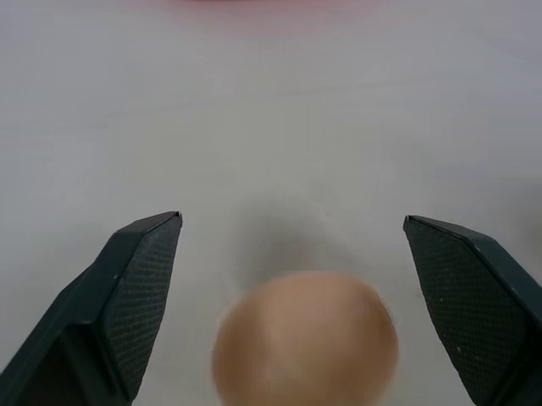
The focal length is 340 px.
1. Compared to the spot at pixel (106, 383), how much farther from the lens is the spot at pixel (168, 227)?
Approx. 0.029 m
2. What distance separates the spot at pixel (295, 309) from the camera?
Approx. 0.089 m
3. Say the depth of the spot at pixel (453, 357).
Approx. 0.075 m
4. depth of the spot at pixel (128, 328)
Approx. 0.065 m
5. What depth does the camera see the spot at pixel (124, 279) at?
Approx. 0.063 m
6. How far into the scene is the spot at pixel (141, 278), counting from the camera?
Approx. 0.070 m
